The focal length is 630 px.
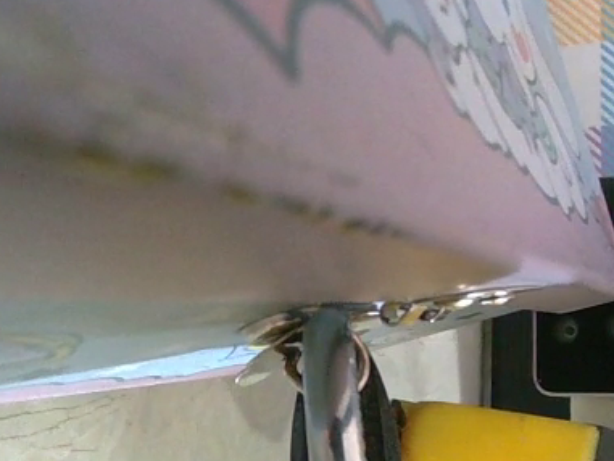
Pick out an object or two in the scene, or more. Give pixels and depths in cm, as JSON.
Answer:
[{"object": "silvery shackle", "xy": [318, 353], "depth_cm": 7.0}]

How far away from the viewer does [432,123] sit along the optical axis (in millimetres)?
77

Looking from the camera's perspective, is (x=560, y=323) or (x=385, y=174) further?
(x=560, y=323)

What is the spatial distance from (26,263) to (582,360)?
159 millimetres

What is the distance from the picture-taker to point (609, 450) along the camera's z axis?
0.358ft

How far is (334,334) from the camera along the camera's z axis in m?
0.071

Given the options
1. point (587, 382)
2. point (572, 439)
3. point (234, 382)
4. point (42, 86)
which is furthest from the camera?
point (234, 382)

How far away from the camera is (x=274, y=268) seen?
0.203ft

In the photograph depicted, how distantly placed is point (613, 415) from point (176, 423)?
0.399 ft

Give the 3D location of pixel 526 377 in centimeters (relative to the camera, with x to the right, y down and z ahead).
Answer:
(16.1, 10.8, 44.8)

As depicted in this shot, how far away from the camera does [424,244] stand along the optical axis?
0.073 metres

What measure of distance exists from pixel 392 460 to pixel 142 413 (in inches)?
4.34

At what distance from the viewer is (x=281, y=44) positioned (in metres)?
0.055

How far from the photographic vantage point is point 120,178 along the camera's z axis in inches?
1.69

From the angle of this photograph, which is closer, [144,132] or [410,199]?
[144,132]

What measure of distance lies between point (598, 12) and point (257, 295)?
0.713m

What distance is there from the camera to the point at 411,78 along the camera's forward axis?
0.075 meters

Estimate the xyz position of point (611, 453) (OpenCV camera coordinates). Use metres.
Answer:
(0.056, 0.041, 0.109)
